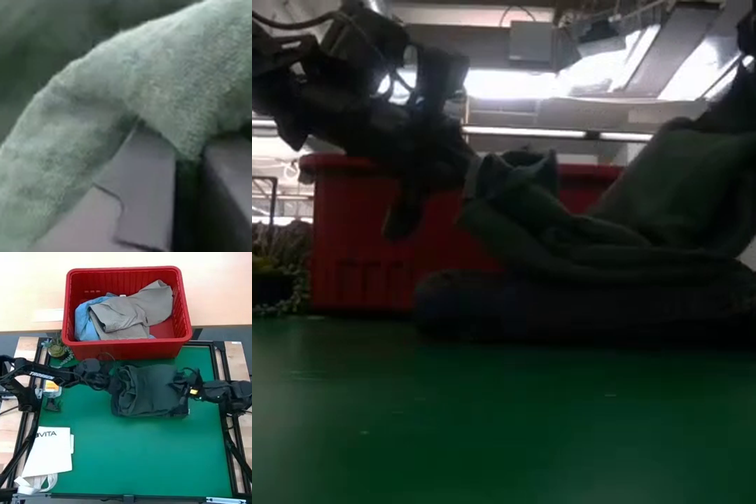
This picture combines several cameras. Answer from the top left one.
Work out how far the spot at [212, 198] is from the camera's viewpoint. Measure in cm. 8.4 centimetres
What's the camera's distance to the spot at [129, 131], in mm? 107 millimetres
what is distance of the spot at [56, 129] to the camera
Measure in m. 0.119 metres
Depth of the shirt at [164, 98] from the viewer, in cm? 9.7 centimetres
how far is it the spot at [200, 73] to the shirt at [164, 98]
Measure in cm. 0.8 centimetres
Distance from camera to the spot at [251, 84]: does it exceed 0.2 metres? no
